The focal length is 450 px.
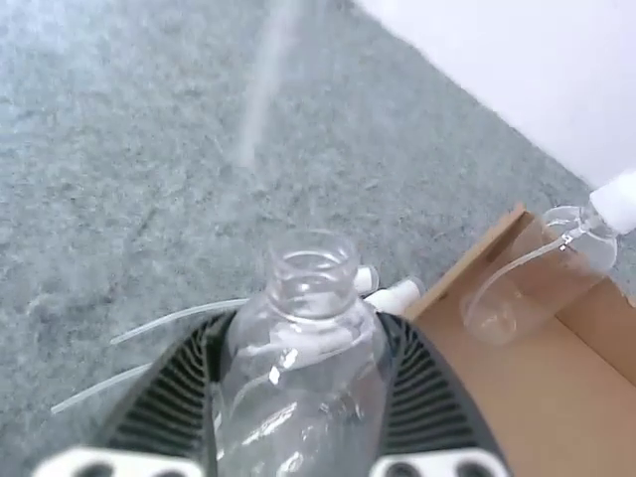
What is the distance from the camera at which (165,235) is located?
0.258 meters

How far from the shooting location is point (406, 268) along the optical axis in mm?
294

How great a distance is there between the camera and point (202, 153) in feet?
0.970

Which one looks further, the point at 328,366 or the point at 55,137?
the point at 55,137

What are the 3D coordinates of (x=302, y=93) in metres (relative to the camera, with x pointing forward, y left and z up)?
(0.353, 0.019, 0.115)

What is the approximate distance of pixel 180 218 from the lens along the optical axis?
0.266 m

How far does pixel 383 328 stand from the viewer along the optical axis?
0.124 meters

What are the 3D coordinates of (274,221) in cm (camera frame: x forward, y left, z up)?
(28.1, 3.3, 1.2)

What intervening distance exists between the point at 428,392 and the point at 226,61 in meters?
0.322

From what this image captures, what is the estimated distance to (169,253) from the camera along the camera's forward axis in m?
0.252

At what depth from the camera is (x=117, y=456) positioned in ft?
0.253

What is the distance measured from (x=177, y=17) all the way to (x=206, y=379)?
35.0cm

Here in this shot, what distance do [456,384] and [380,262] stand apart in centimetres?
18.9

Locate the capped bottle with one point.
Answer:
(528,280)

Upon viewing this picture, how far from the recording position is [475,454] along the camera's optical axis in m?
0.082

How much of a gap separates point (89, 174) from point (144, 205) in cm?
3.9

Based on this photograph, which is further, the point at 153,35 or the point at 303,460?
the point at 153,35

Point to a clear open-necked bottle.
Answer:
(303,342)
